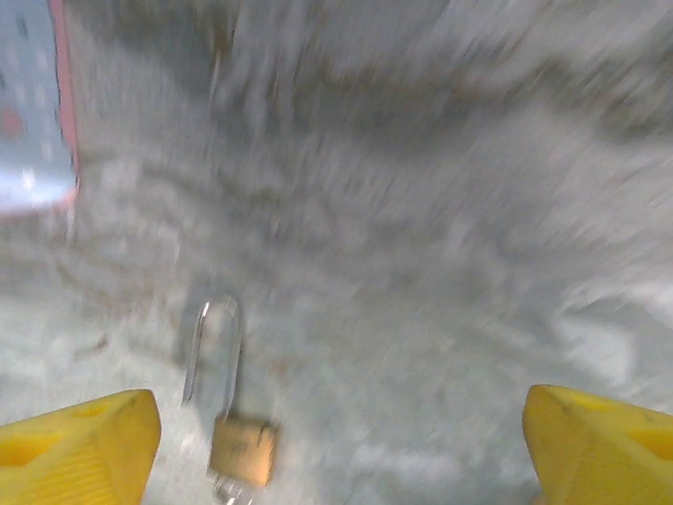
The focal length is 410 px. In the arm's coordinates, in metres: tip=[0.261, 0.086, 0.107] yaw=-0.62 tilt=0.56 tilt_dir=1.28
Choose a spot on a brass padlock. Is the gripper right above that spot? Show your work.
Brass padlock: pixel (244, 441)
Spot straight below the gripper: (382, 347)
Gap right in the image ≈ -0.062 m
Gap up in the image ≈ -0.042 m
Image right, in the arm's axes = (cos(yaw), sin(yaw)) = (cos(-0.62), sin(-0.62)) = (0.814, -0.581)
Image up, in the arm's axes = (-sin(yaw), cos(yaw)) = (0.581, 0.814)
Move = gap right * image right + gap up * image up = -0.062 * (0.814, -0.581) + (-0.042) * (0.581, 0.814) = (-0.075, 0.002) m
New position = tip + move = (0.261, 0.086) + (-0.075, 0.002) = (0.186, 0.088) m
Distance to move = sqrt((-0.075)^2 + 0.002^2) = 0.075 m
Lined up (within 0.02 m)? 0.075 >= 0.02, so no
